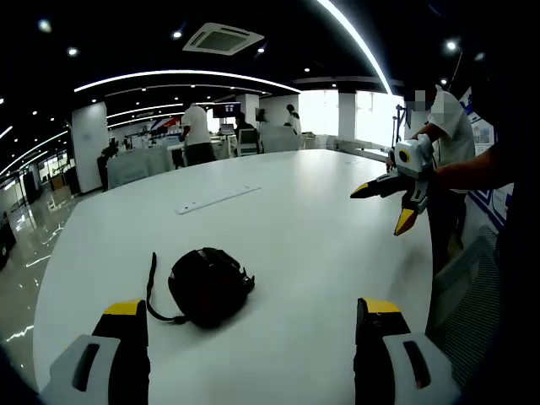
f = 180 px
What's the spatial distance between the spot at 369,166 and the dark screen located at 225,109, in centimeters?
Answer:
435.3
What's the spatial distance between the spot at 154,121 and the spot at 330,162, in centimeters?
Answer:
671.7
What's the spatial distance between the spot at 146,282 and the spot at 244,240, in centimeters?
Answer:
20.5
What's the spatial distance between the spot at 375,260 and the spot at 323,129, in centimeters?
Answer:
623.6
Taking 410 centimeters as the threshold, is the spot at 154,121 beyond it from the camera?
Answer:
Yes
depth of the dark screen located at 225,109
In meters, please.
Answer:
4.218
